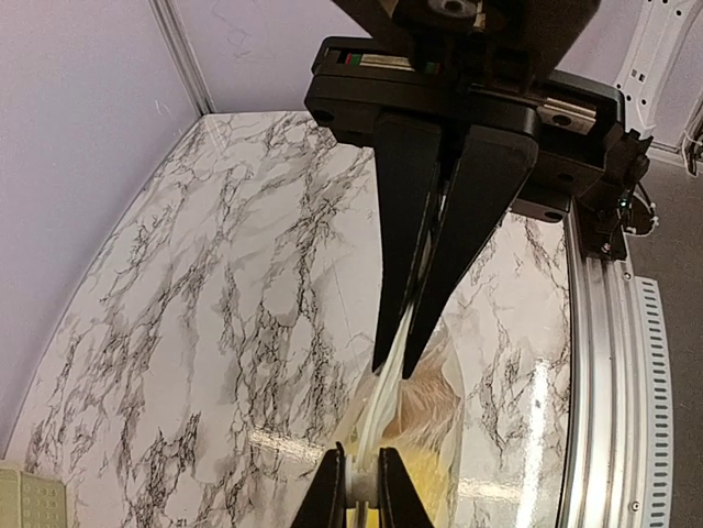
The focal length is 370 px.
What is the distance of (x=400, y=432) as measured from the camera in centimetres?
14.8

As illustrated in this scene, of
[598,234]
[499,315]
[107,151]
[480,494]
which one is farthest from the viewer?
[107,151]

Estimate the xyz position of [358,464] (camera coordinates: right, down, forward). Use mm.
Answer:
(0, 50, 87)

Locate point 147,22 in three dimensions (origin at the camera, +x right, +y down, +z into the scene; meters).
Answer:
(-0.409, -0.482, 0.527)

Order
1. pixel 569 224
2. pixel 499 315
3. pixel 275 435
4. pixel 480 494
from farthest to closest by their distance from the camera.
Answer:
pixel 569 224 → pixel 499 315 → pixel 275 435 → pixel 480 494

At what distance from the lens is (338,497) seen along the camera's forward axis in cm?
7.0

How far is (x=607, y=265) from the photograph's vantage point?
40.1cm

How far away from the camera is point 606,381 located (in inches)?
12.78

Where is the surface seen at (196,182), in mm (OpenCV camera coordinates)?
(-279, -154, 584)

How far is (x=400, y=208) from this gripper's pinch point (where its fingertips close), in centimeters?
7.2

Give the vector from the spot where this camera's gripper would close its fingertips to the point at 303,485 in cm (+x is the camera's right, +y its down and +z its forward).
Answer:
(-5.3, 15.2, 22.0)

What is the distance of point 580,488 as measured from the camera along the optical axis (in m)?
0.271

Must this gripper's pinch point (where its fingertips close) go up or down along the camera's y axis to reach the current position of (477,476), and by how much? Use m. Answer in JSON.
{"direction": "down", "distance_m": 0.138}

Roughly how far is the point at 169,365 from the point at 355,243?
27.7cm

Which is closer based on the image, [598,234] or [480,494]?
[480,494]

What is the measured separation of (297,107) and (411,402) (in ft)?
2.262

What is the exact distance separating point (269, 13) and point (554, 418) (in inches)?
29.05

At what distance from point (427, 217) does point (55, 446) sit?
55.0 centimetres

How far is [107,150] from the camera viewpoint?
1.732 ft

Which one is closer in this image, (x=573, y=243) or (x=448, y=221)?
(x=448, y=221)

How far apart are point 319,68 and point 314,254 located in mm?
363

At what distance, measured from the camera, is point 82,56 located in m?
0.423

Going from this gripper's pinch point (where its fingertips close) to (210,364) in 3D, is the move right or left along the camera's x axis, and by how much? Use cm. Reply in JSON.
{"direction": "left", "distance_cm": 17.1}

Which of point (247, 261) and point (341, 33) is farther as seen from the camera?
point (341, 33)

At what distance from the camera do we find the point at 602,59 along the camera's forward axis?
0.451m

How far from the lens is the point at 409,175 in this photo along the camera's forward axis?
0.099 meters

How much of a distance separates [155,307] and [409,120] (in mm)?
463
